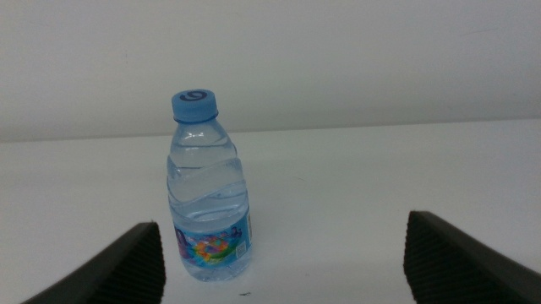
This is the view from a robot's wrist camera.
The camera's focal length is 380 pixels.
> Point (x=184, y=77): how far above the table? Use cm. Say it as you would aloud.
Seven centimetres.
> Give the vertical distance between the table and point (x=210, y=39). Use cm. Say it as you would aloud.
Thirteen centimetres.
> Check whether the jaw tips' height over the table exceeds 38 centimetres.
No.
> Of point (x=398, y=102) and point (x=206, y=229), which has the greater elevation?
Point (x=206, y=229).
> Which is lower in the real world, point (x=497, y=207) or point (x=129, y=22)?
Point (x=497, y=207).
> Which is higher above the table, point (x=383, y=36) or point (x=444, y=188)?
Point (x=383, y=36).
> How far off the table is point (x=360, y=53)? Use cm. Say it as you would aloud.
Ten centimetres.
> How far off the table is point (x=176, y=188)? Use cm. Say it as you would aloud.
Nine centimetres.
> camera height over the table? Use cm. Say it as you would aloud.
Twenty-five centimetres.
